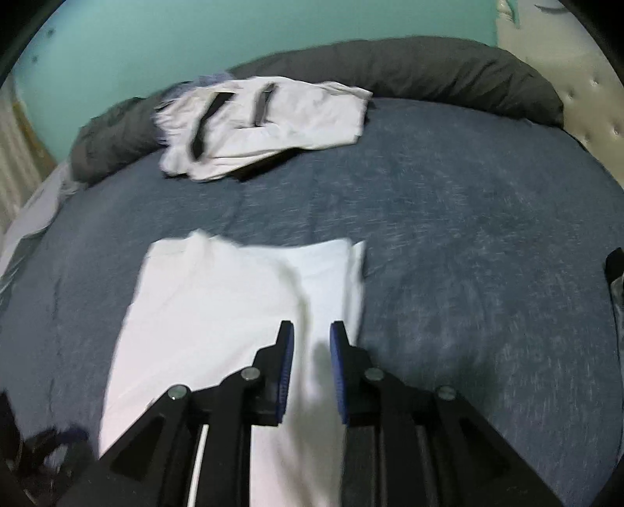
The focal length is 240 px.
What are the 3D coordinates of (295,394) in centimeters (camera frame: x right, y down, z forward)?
(-1.0, 8.0, 14.0)

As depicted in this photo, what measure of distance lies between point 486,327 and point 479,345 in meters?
0.017

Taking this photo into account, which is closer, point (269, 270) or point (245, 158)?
point (269, 270)

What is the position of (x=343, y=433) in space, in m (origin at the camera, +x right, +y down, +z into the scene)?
(0.020, 0.103, 0.126)

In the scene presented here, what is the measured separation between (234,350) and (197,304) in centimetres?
6.4

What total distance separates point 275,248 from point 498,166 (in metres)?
0.356

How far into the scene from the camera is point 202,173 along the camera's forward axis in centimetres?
34.8

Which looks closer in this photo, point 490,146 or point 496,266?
point 496,266

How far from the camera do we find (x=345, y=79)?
0.394 metres

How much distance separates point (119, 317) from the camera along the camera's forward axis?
0.720ft

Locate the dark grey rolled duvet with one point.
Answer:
(429, 74)

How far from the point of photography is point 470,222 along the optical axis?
8.34 inches

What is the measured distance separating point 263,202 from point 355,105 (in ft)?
0.948

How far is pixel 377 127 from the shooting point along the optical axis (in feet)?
1.194

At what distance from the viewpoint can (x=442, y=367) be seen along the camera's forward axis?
0.144 m

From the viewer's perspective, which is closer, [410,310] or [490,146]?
[410,310]

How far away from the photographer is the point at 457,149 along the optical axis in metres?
0.299

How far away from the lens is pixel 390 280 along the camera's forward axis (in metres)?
0.191
